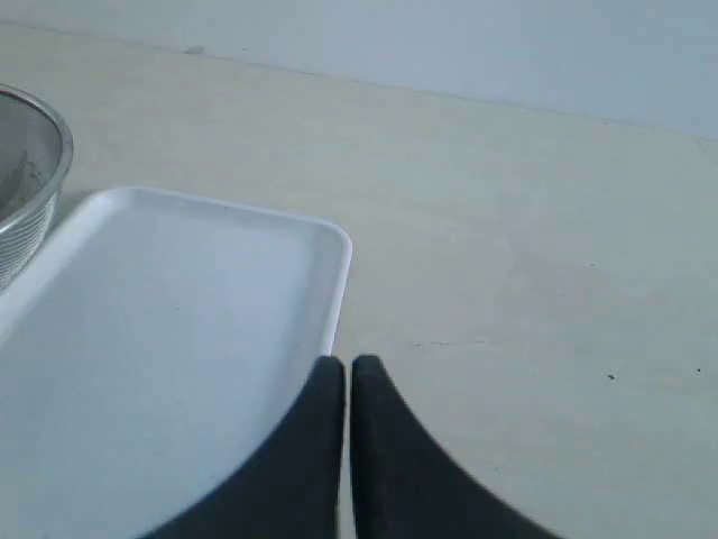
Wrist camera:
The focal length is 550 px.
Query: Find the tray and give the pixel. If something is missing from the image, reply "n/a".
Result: 169,326
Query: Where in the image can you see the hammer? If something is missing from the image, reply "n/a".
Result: n/a
